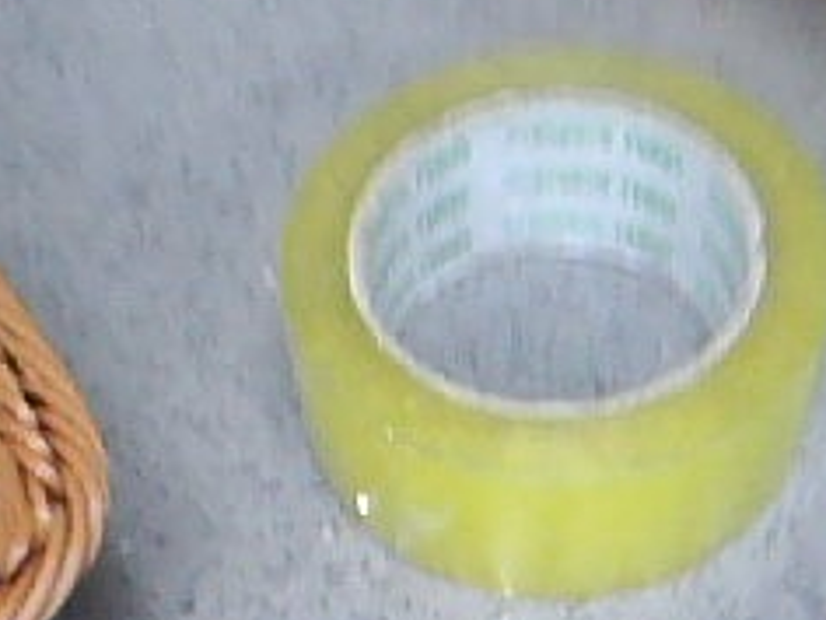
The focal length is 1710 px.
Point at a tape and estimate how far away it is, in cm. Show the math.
Pixel: (540, 152)
Edge pixels: (472, 584), (622, 58)
Apparent size = sqrt((622 - 472)^2 + (584 - 58)^2) = 547 px
True size ≈ 11.5 cm
Distance = focal length * true size / apparent size = 1710 * 11.5 / 547 = 36.0 cm
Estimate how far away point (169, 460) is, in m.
0.375
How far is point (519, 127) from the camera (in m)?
0.364
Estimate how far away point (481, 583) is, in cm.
35.0
